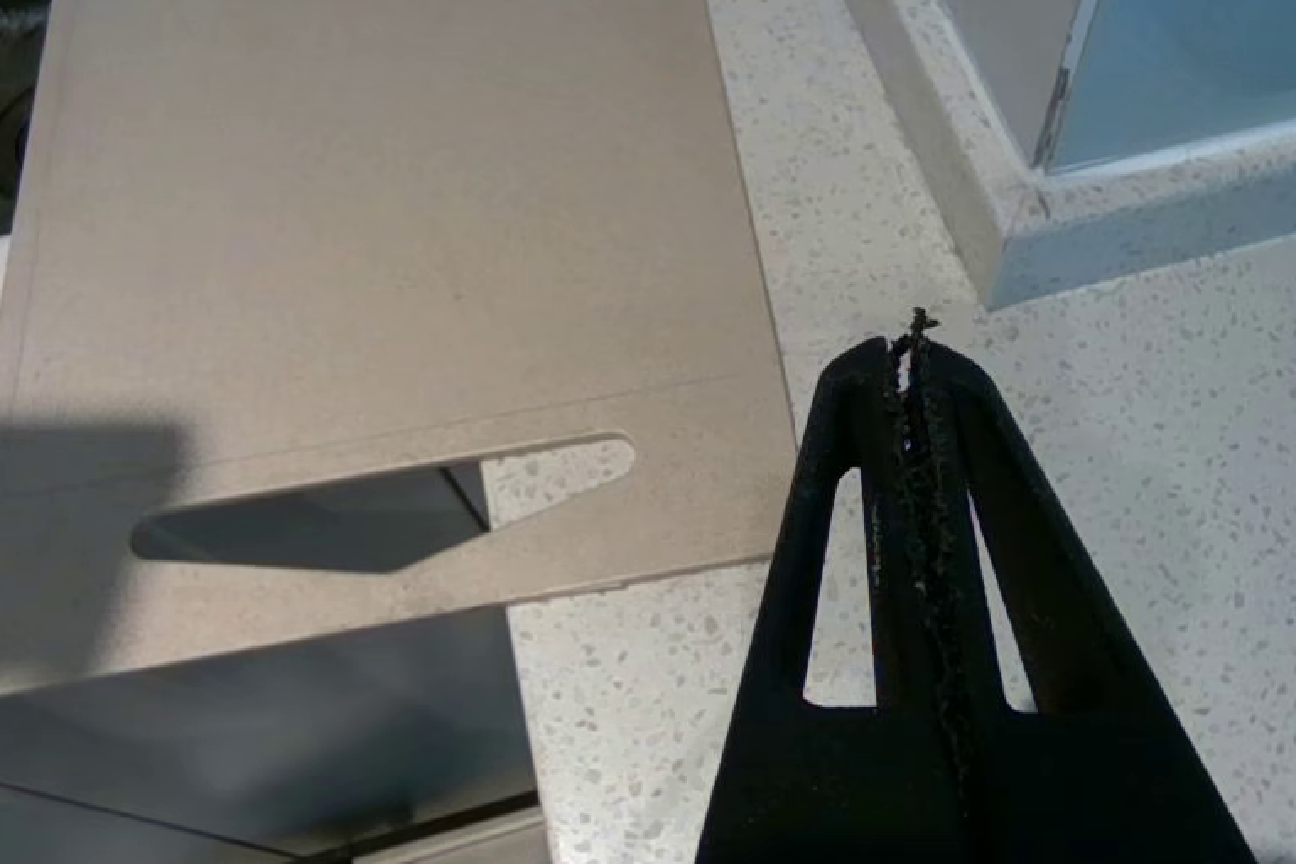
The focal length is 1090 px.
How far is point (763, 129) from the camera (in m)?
0.407
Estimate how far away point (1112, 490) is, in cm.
33.3
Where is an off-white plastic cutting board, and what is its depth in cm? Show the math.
Position in the image: (385, 253)
Opposite edges: (8, 274), (733, 145)
Apparent size = √((733 − 8)² + (274 − 145)²) = 736 px
Real size ≈ 26.6 cm
Distance = focal length × real size ÷ apparent size = 1090 × 26.6 ÷ 736 = 39.4 cm
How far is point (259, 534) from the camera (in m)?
0.346
